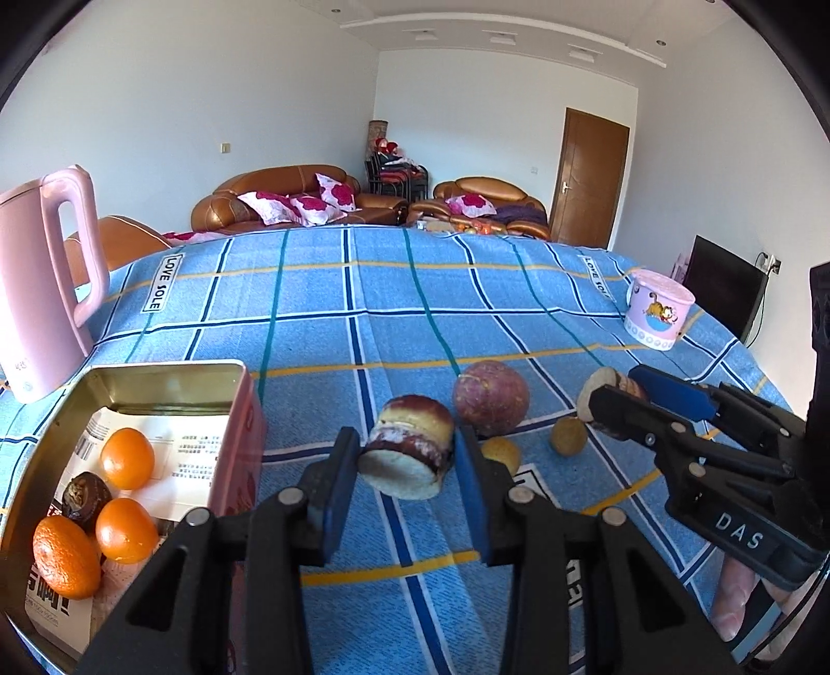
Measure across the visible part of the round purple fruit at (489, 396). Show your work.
Actual span ≈ 4.7 cm
Edges: (463, 373), (520, 422)
Apparent span = √((520 - 463)² + (422 - 373)²) = 75 px
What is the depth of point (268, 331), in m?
0.275
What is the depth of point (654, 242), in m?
2.504
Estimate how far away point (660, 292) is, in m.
0.292
